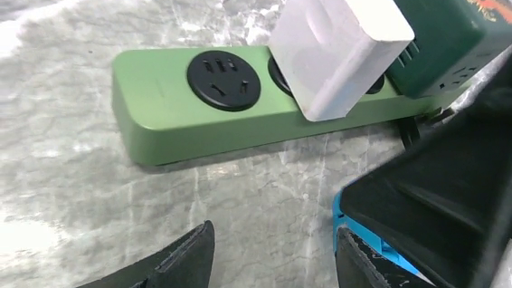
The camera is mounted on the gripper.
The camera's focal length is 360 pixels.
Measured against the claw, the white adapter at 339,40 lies right.
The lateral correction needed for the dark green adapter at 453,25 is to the right.
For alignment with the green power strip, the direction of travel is left.
